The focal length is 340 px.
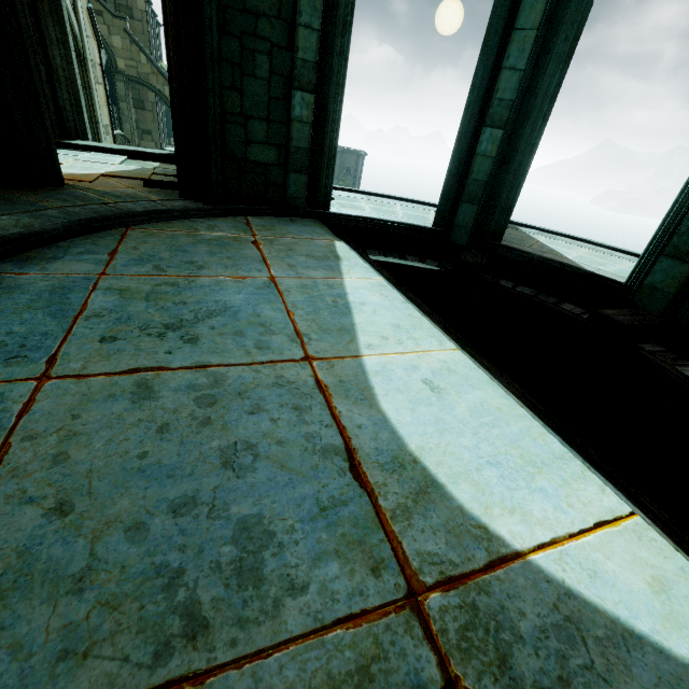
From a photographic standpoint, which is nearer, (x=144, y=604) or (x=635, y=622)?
(x=144, y=604)

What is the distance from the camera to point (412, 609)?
1.30 metres

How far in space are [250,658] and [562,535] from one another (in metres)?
1.47

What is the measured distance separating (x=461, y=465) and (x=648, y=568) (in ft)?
2.93

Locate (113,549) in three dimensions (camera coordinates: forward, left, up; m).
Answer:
(1.32, 0.88, -0.78)

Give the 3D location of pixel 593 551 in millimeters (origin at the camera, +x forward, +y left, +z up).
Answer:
(1614, -1168, -971)

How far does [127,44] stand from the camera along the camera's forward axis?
22.1 m

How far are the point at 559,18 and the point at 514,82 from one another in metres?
0.93

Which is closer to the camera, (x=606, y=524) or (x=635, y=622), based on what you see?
(x=635, y=622)

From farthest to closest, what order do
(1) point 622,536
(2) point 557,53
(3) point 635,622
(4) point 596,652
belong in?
(2) point 557,53 > (1) point 622,536 > (3) point 635,622 > (4) point 596,652

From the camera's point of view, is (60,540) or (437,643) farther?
(60,540)

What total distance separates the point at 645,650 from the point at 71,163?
34.4 feet

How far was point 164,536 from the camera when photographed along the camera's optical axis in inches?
54.5

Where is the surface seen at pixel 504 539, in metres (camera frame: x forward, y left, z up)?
(1.60, -0.74, -0.91)

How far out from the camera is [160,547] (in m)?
1.35

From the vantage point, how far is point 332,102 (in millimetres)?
5992

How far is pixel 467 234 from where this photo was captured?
6.59 meters

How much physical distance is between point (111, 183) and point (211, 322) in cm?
547

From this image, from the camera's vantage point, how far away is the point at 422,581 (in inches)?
54.6

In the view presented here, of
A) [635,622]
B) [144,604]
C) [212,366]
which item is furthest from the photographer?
[212,366]

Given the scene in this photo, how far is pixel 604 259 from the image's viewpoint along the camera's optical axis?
7.26 meters

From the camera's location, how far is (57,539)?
1.32m

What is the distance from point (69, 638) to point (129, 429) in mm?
905
